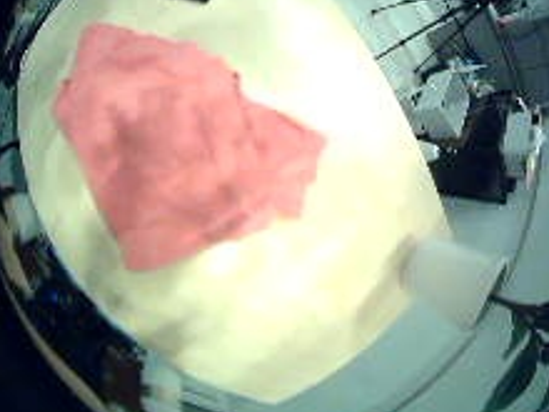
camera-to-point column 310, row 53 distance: 23.9 cm.
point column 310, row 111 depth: 26.7 cm.
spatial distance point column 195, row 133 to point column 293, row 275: 27.2 cm.
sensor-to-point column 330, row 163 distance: 29.5 cm.
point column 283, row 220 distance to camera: 30.2 cm.
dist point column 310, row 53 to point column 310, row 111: 10.5 cm.
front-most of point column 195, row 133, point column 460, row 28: Point column 195, row 133.
